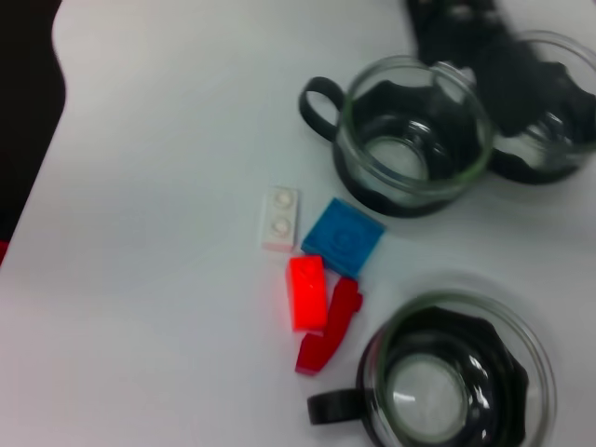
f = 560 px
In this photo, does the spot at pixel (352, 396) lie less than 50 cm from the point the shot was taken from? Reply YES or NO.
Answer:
YES
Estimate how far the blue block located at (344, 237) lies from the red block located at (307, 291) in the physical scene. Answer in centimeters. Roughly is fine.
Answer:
4
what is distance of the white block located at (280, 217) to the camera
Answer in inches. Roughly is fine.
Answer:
11
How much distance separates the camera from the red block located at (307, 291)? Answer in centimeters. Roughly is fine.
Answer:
26
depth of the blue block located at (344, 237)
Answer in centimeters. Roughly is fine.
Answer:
28
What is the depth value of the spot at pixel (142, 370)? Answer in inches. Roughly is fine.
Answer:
10
